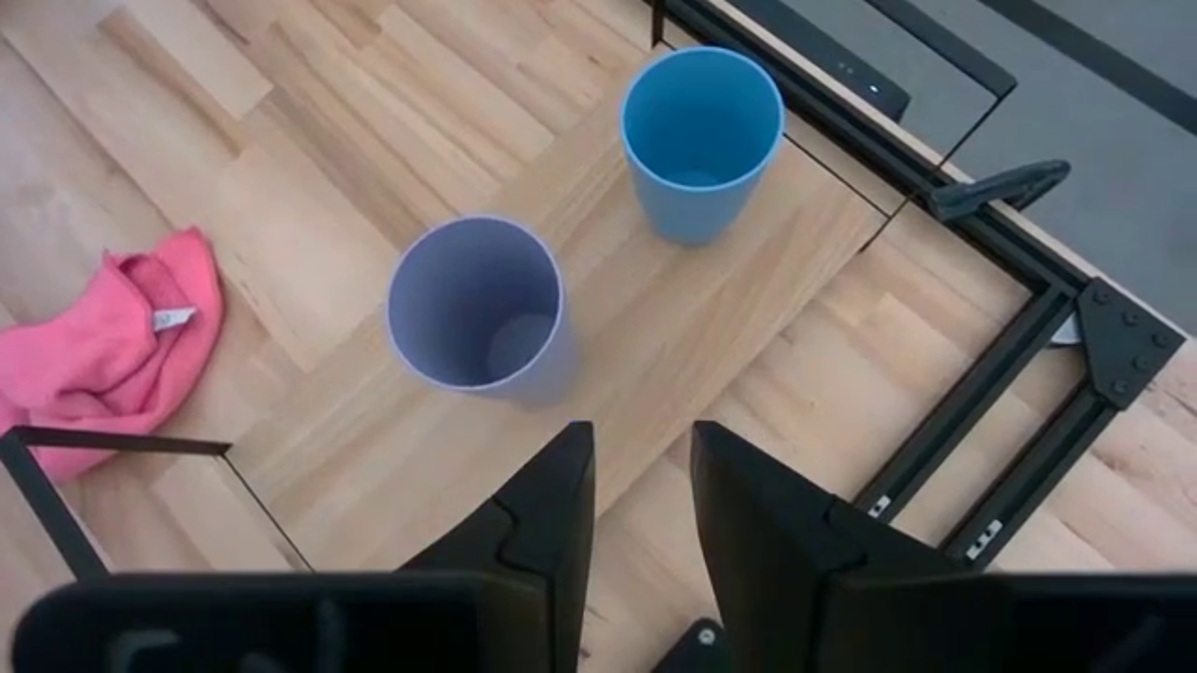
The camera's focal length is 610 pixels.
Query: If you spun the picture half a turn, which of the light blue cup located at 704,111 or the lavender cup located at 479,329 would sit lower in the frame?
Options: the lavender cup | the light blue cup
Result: the light blue cup
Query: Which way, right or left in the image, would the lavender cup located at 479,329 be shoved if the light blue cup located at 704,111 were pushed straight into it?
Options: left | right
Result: left
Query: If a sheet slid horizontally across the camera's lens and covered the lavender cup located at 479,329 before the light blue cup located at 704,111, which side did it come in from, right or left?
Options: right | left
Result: left
